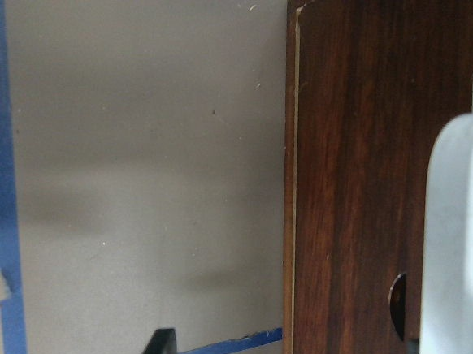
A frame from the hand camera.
Distance from the claw tips to the handle located at (471, 243) is estimated at 9 cm.
